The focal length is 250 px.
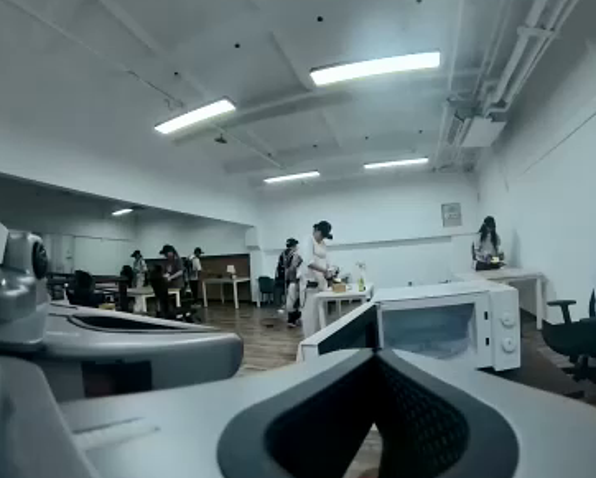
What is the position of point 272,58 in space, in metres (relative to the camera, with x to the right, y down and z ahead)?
(-0.453, -2.270, 2.882)

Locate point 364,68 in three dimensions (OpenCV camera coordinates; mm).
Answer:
(529, -1593, 1998)

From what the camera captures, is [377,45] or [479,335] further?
[377,45]

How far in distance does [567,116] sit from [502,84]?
0.759 metres

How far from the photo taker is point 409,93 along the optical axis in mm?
2952

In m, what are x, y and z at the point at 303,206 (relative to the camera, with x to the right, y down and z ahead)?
(0.127, -0.799, 6.325)

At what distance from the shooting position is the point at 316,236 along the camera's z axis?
10.659 ft

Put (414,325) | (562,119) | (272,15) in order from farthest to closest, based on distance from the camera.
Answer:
(272,15), (562,119), (414,325)

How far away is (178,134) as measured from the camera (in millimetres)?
4599

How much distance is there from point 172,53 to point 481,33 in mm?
3760

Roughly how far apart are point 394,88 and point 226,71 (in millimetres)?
2336

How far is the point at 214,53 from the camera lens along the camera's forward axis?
9.238 ft

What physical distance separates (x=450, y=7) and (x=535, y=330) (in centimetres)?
394.2

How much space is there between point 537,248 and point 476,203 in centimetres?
267.8

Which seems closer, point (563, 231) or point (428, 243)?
point (563, 231)

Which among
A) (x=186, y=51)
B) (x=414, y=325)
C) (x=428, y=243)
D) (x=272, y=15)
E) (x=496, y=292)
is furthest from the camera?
(x=428, y=243)

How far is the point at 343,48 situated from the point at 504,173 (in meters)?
3.201

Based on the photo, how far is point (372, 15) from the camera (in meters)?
2.029

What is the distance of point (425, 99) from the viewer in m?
3.203

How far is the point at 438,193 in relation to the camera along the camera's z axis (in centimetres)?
499.1

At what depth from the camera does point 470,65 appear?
2.325m

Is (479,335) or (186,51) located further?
(186,51)

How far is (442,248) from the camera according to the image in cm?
490.3
